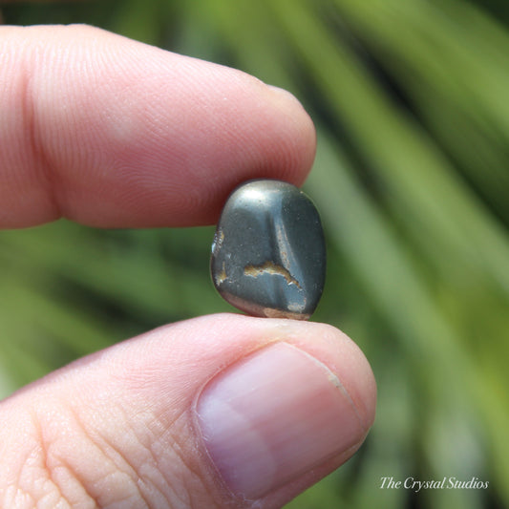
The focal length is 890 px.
Width-wise, the dark grey stone at column 269, row 251 comes in at 12 millimeters.
